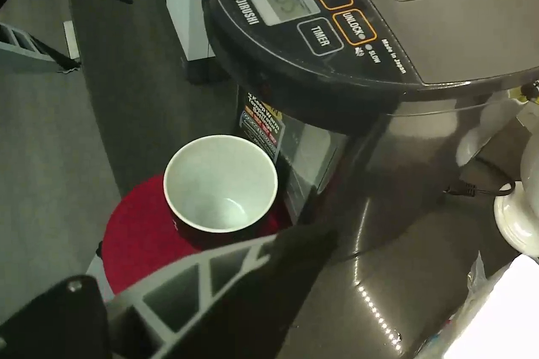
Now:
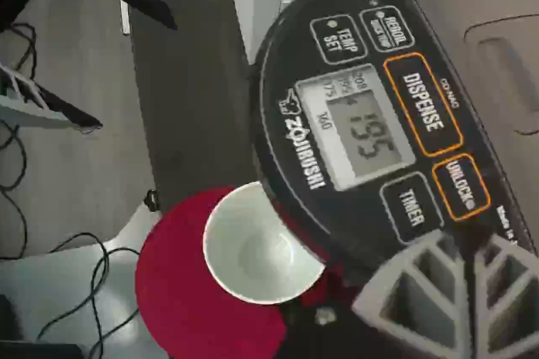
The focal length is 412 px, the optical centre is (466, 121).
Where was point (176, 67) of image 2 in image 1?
[122, 74]
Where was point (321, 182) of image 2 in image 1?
[256, 20]
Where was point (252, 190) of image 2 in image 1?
[202, 144]
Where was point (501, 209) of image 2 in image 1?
[384, 40]
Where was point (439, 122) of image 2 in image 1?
out of view
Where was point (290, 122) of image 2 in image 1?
out of view
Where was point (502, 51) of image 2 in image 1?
out of view
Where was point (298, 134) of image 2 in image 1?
out of view
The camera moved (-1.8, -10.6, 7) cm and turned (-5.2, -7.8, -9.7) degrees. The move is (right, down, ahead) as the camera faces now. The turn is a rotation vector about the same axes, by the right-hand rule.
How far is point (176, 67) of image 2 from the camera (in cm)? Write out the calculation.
Same point in image 1: (122, 74)
Lens distortion: too large to triangulate
Estimated depth ≈ 43.3 cm
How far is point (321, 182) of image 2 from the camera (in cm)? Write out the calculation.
Same point in image 1: (256, 20)
Lens distortion: too large to triangulate
Estimated depth ≈ 14.0 cm
